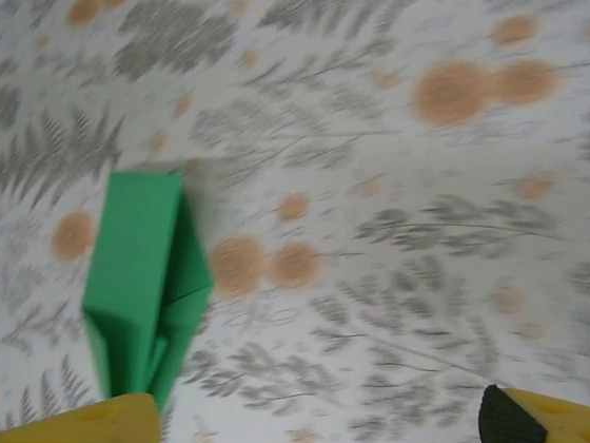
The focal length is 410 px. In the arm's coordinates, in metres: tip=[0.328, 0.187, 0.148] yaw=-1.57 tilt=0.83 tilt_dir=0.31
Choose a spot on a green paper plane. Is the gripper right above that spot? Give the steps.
Green paper plane: at (149, 289)
Going straight down, the gripper lands at: (400, 401)
Error right in the picture ≈ -0.141 m
Error up in the picture ≈ 0.065 m
Picture right, in the arm's axes = (cos(yaw), sin(yaw)) = (cos(-1.57), sin(-1.57)) = (0.001, -1.000)
Picture up, in the arm's axes = (-sin(yaw), cos(yaw)) = (1.000, 0.001)
Move = error right × picture right + error up × picture up = -0.141 × (0.001, -1.000) + 0.065 × (1.000, 0.001) = (0.065, 0.141) m
Goal = tip + move = (0.328, 0.187) + (0.065, 0.141) = (0.393, 0.328) m
Length of the move = √(0.065² + 0.141²) = 0.155 m
Lined up (within 0.02 m)? 0.155 ≥ 0.02, so no
